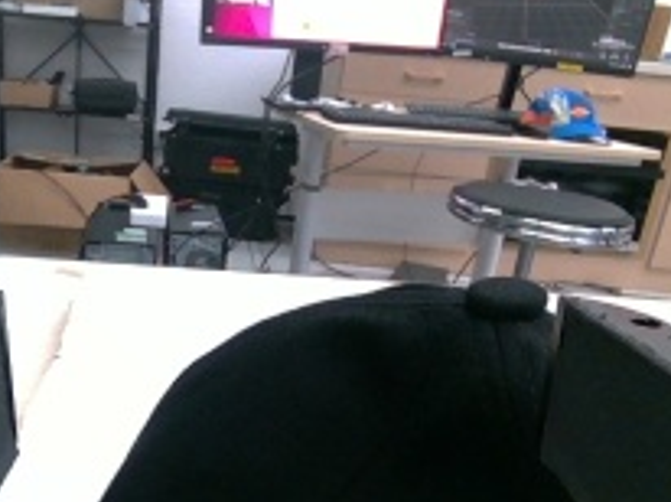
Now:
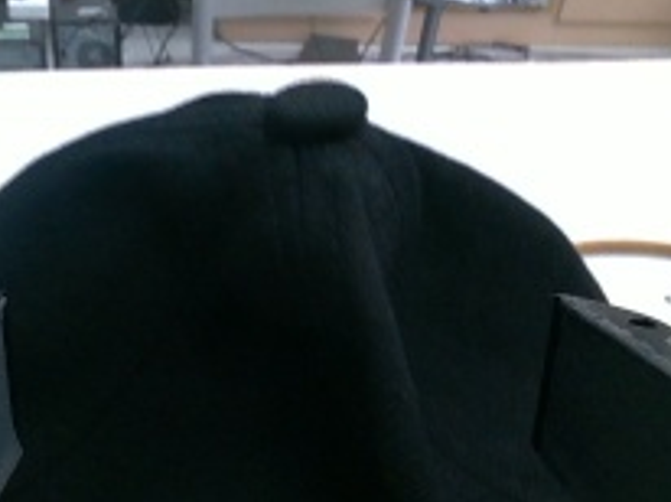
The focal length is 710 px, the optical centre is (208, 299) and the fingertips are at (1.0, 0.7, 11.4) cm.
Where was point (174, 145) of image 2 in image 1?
[390, 315]
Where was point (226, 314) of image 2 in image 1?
[427, 454]
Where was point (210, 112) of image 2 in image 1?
[414, 295]
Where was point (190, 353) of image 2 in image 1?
[392, 485]
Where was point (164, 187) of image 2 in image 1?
[382, 351]
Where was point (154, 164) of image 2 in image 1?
[375, 328]
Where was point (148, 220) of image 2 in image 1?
[366, 375]
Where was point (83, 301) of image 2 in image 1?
[306, 434]
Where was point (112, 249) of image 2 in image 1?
[334, 395]
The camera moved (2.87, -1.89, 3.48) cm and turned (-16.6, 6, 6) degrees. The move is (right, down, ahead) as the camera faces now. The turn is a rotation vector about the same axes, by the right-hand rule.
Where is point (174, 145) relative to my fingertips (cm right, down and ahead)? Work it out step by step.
Same point in image 1: (390, 315)
Lens distortion: small
Corrected for the turn = (390, 315) rotated by (16.6, -6, -6) degrees = (307, 91)
Shift in x = 307 - 174 = 133 px
Pixels from centre = 307 - 208 = 99 px
Depth = (focal length * move right - pixels from centre * move ahead) / shift = (710 * 2.87 - 99 * 3.48) / 133 = (2037.7 - 344.52) / 133 = 1693.18 / 133 = 12.7 cm
Right of the camera = (x - centre x) * depth / focal length = (174 - 208) * 12.7 / 710 = -0.6 cm
Down from the camera = (y - centre y) * depth / focal length = (145 - 299) * 12.7 / 710 = -2.8 cm
Offset = (right, down, depth) - fingertips = (-0.6, -2.8, 12.7) - (1.0, 0.7, 11.4) = (-1.6, -3.5, 1.3) cm
If I closed now, would that point be between the fingertips? no
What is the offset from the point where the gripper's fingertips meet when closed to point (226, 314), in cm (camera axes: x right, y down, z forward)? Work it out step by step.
Same point in image 1: (427, 454)
Lens distortion: small
Corrected for the turn = (427, 454) rotated by (16.6, -6, -6) degrees = (348, 226)
Shift in x = 348 - 226 = 122 px
Pixels from centre = 348 - 208 = 140 px
Depth = (focal length * move right - pixels from centre * move ahead) / shift = (710 * 2.87 - 140 * 3.48) / 122 = (2037.7 - 487.2) / 122 = 1550.5 / 122 = 12.7 cm
Right of the camera = (x - centre x) * depth / focal length = (226 - 208) * 12.7 / 710 = 0.3 cm
Down from the camera = (y - centre y) * depth / focal length = (314 - 299) * 12.7 / 710 = 0.3 cm
Offset = (right, down, depth) - fingertips = (0.3, 0.3, 12.7) - (1.0, 0.7, 11.4) = (-0.7, -0.4, 1.3) cm
If I closed now, would that point be between the fingertips? maybe
